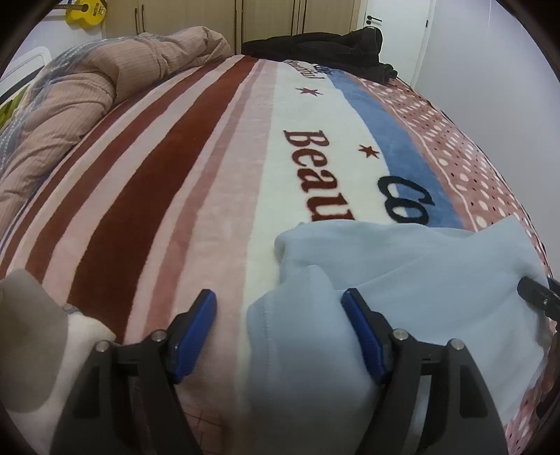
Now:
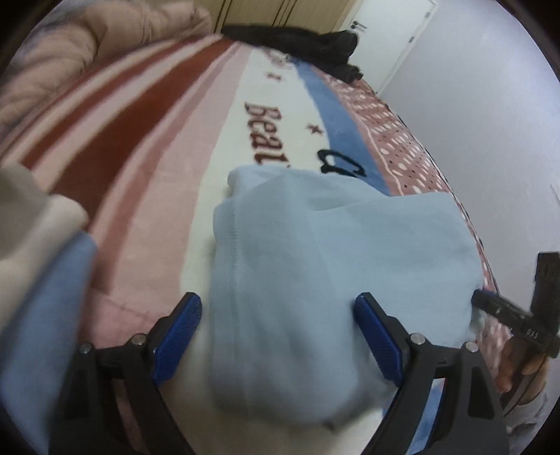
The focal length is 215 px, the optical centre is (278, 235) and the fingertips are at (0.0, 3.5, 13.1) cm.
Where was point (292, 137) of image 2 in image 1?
[346, 167]
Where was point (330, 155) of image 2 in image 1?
[392, 184]
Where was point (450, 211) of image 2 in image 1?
[518, 240]
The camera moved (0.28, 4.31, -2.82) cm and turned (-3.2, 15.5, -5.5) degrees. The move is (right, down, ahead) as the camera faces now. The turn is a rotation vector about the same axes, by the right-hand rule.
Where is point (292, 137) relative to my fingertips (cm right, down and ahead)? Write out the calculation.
In image 1: (346, 167)
Lens distortion: too large to triangulate
Depth ≈ 24.6 cm
Right of the camera ≈ 1.7 cm
Down from the camera ≈ -12.2 cm
Offset = (right, down, depth) - fingertips = (1.7, -12.2, 24.6) - (0.0, 3.5, 13.1) = (1.7, -15.7, 11.5) cm
Would the fingertips close on that exact spot? no
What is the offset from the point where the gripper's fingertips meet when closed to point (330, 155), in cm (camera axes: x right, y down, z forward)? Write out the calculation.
In image 1: (392, 184)
Lens distortion: too large to triangulate
Depth ≈ 24.9 cm
Right of the camera ≈ 6.5 cm
Down from the camera ≈ -9.9 cm
Offset = (right, down, depth) - fingertips = (6.5, -9.9, 24.9) - (0.0, 3.5, 13.1) = (6.5, -13.4, 11.8) cm
Would the fingertips close on that exact spot? no
